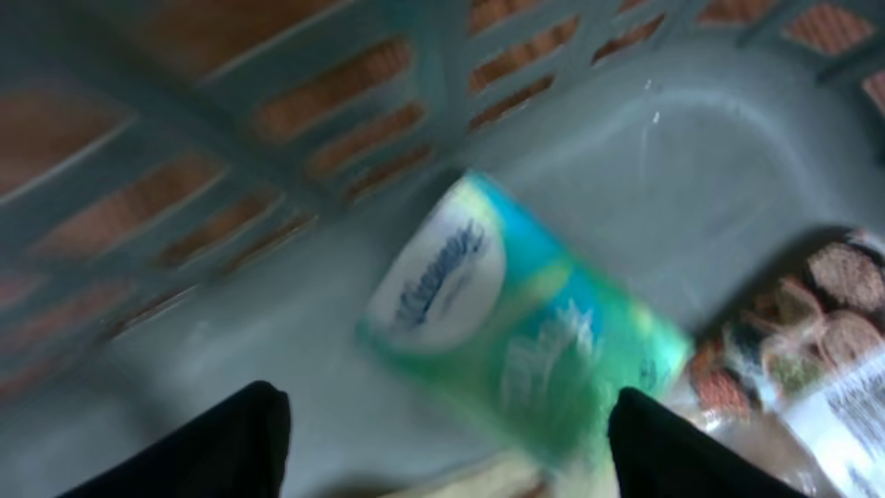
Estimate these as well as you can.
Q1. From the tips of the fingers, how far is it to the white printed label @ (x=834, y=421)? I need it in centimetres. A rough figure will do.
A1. Approx. 10 centimetres.

